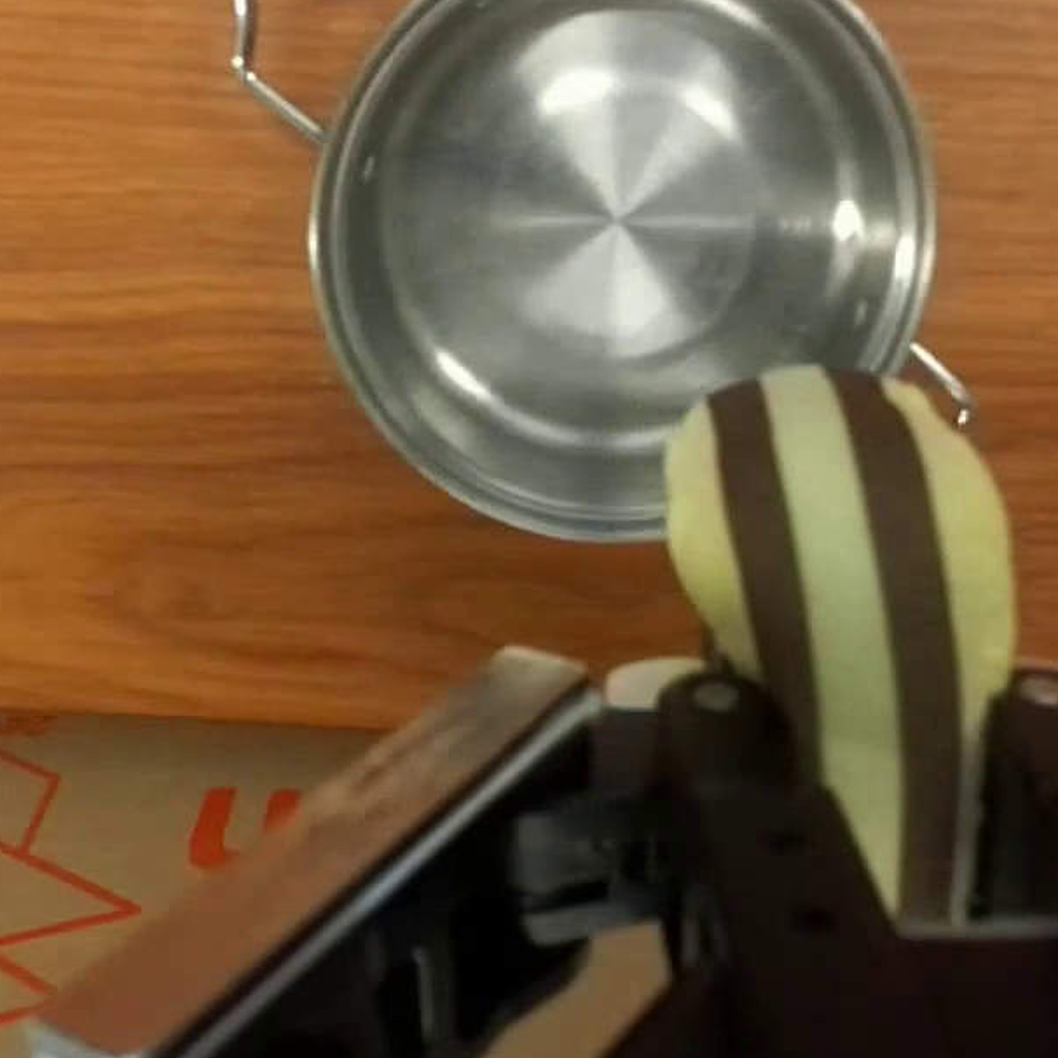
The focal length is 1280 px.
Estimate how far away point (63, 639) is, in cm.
27.6
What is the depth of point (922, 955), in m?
0.09
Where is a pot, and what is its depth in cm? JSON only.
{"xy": [615, 229], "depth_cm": 23.0}
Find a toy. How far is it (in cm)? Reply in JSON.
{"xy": [842, 577], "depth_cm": 13.3}
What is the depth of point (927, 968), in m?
0.09
